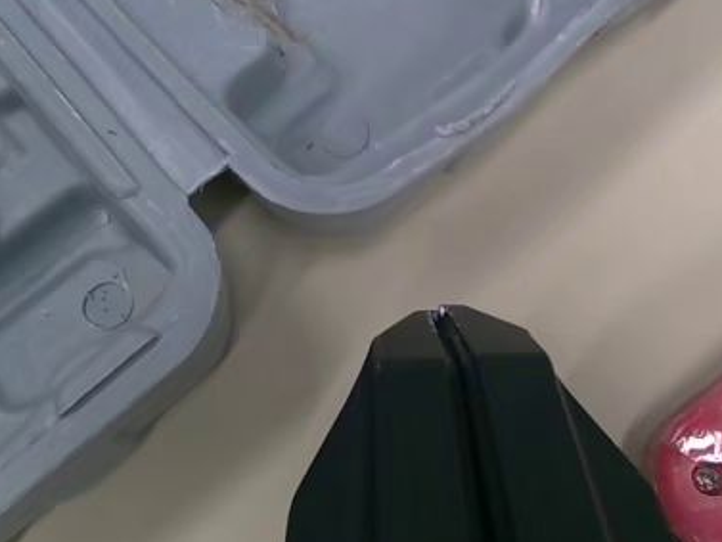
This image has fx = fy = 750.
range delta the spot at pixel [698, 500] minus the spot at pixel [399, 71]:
-0.035 meters
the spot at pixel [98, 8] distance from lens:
0.125 meters
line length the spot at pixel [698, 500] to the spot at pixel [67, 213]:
0.100 meters
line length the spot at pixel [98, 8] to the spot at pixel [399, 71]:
0.052 meters
